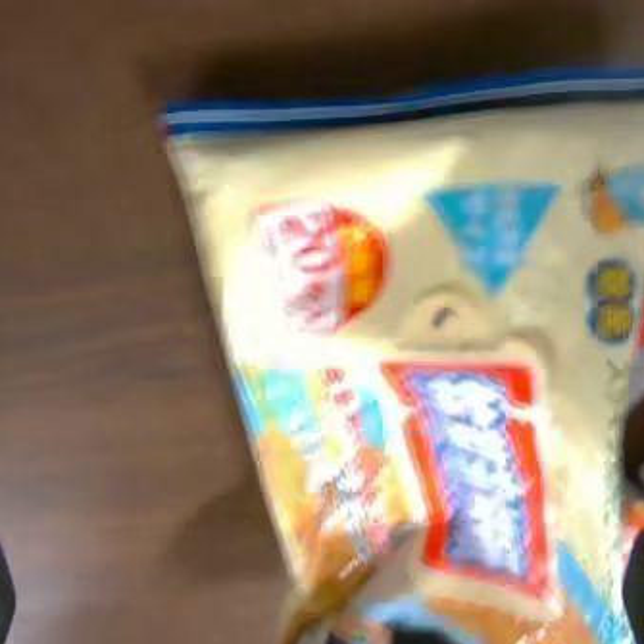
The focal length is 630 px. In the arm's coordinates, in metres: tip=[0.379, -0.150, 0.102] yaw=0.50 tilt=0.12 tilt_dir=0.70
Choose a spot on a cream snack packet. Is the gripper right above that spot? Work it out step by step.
Cream snack packet: at (425, 223)
Going straight down, the gripper lands at: (283, 326)
Gap right in the image ≈ 0.037 m
Gap up in the image ≈ 0.032 m
Image right, in the arm's axes = (cos(yaw), sin(yaw)) = (cos(0.50), sin(0.50)) = (0.878, 0.479)
Image up, in the arm's axes = (-sin(yaw), cos(yaw)) = (-0.479, 0.878)
Move = gap right * image right + gap up * image up = 0.037 * (0.878, 0.479) + 0.032 * (-0.479, 0.878) = (0.017, 0.046) m
Target = tip + move = (0.379, -0.150) + (0.017, 0.046) = (0.396, -0.104) m
Distance to move = sqrt(0.017^2 + 0.046^2) = 0.049 m
Lined up (within 0.02 m)? 0.049 >= 0.02, so no
